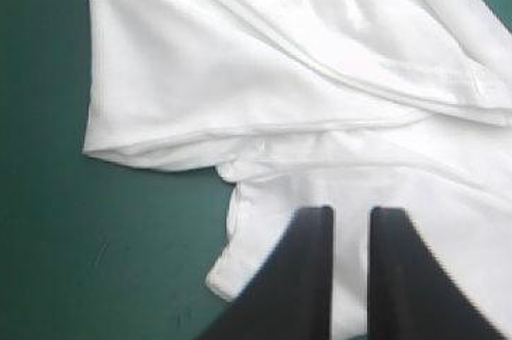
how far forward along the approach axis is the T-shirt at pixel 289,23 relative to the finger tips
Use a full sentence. The fingertips would draw even with the T-shirt at pixel 289,23 after a forward move of 29.5 centimetres.
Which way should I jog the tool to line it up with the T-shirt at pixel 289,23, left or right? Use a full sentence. In this image, the T-shirt at pixel 289,23 sits on the gripper's left.
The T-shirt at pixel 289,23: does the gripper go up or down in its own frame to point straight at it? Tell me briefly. You'd move down.
